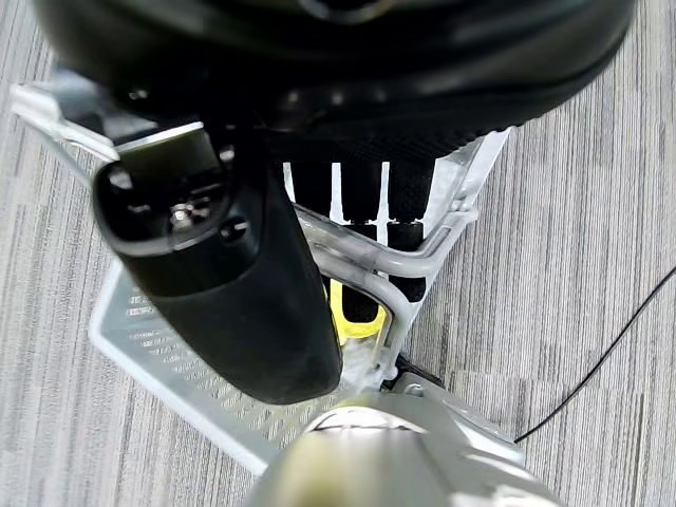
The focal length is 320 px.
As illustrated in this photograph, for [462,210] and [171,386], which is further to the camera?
[171,386]

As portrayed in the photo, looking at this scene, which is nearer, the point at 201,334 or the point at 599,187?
the point at 201,334

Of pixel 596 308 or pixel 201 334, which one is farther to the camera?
pixel 596 308

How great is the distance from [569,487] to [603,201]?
51.0 centimetres

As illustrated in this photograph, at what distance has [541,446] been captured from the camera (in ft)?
1.84

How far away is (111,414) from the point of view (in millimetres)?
683

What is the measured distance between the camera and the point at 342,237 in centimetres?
10.7

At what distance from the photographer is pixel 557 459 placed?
0.56m

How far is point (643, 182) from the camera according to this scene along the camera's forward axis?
0.57 meters

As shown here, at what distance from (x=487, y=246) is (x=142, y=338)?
567 millimetres

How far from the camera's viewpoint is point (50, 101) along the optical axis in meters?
0.17

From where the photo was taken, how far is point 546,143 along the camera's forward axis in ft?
1.99

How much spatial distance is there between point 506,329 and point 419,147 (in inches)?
24.11

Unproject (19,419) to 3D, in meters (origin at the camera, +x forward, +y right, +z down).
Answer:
(0.712, -0.719, 0.355)

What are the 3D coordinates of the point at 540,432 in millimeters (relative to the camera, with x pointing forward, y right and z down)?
(562, 358, 298)

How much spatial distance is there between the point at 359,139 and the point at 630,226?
735mm

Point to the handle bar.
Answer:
[427,247]

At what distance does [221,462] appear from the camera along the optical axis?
637mm
